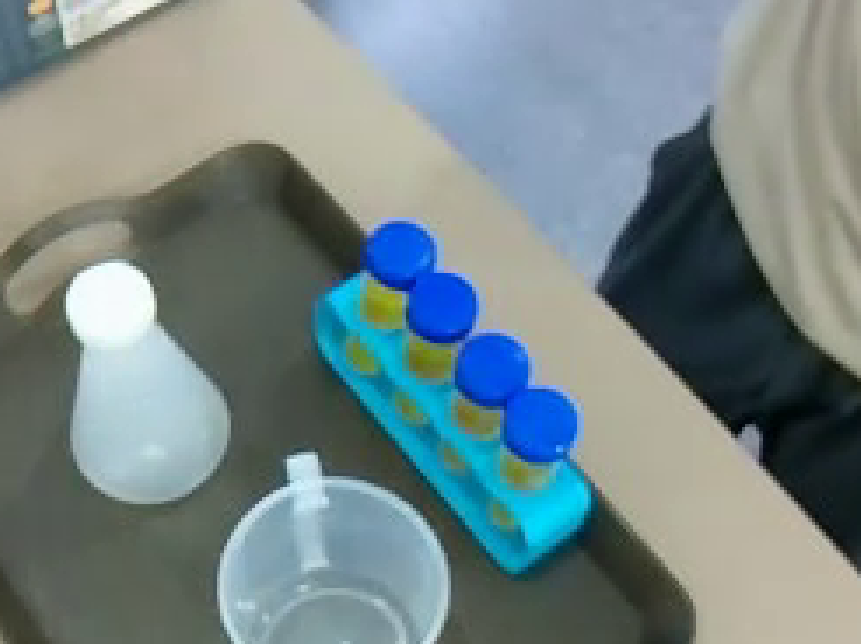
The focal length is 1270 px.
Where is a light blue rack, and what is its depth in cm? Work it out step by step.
Location: (519, 526)
Opposite edges: (321, 298), (566, 543)
Apparent size = √((566 - 321)² + (543 - 298)²) = 346 px
Physical size ≈ 18.0 cm
Depth = focal length · physical size / apparent size = 1270 · 18.0 / 346 = 66.1 cm
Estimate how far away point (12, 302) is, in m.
0.711
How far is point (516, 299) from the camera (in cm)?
71.7
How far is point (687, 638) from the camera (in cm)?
60.1
